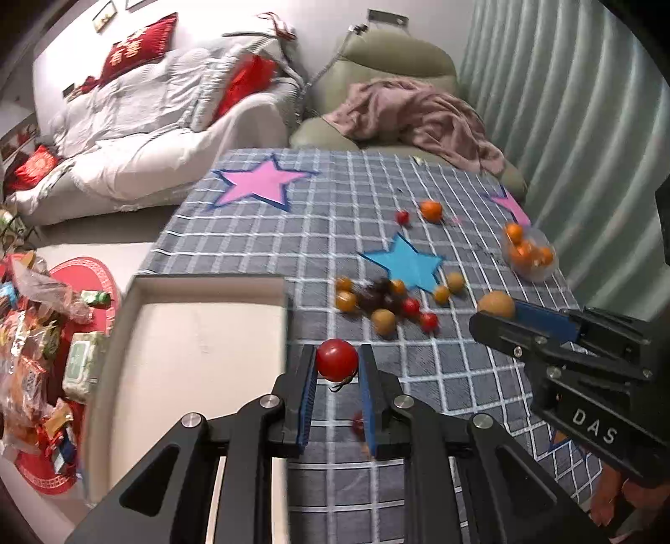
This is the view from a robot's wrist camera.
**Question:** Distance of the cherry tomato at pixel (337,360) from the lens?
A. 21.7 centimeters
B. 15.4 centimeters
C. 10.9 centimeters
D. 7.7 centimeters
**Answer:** C.

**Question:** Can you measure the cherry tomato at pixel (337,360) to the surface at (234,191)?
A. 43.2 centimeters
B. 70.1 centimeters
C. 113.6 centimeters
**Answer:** A.

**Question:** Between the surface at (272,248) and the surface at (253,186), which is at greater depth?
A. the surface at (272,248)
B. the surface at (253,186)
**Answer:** B.

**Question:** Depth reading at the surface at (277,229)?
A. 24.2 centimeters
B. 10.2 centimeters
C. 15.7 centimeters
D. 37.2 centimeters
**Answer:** D.

